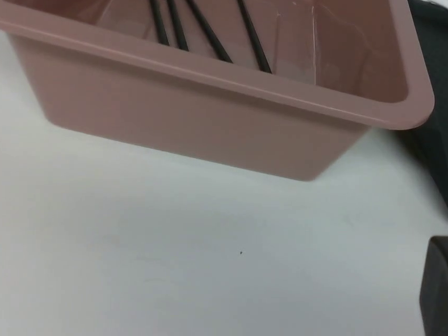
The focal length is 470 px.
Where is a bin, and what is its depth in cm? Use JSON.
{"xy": [250, 87], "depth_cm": 20.5}
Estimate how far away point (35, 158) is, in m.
0.26
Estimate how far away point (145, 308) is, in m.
0.22
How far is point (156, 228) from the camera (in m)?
0.25
